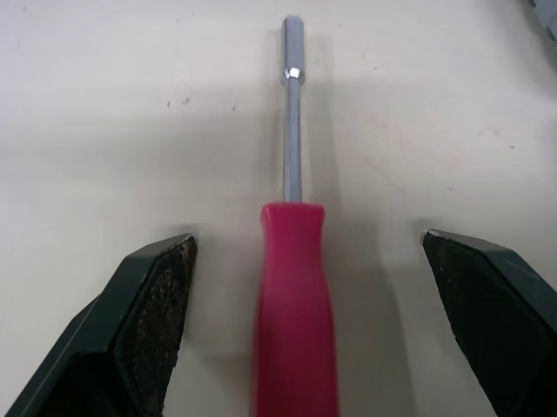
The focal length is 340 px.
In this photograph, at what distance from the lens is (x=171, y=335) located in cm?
7.9

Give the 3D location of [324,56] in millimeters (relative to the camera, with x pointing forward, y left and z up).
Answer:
(138, -17, 63)

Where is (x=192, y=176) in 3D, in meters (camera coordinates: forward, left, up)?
(0.113, 0.030, 0.011)

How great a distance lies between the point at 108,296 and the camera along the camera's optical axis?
0.063m

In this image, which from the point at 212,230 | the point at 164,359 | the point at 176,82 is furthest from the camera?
the point at 176,82

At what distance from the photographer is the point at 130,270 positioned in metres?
0.070

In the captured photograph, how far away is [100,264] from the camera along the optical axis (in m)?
0.099

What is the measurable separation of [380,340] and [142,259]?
6.5cm

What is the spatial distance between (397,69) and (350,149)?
0.046 metres

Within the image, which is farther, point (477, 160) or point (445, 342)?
point (477, 160)

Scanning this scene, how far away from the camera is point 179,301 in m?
0.086

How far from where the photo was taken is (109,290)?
6.5 cm

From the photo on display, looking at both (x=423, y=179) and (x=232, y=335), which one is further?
(x=423, y=179)

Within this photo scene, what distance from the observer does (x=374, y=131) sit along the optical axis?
12.3 centimetres

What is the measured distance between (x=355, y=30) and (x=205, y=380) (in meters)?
0.145

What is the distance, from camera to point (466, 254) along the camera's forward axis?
0.256 feet

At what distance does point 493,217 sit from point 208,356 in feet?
0.319

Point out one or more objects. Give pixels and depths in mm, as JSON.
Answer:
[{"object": "screwdriver", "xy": [291, 260], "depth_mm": 84}]
